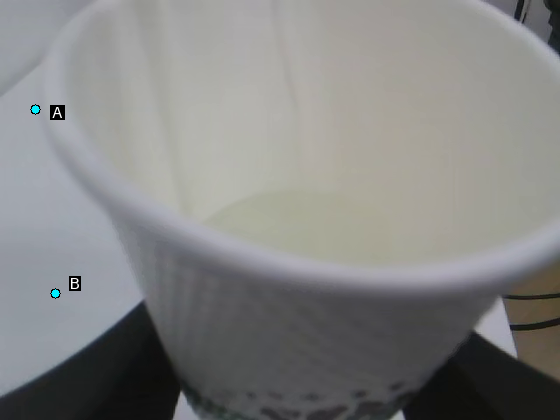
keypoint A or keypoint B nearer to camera keypoint B
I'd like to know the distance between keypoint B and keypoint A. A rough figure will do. 31 cm
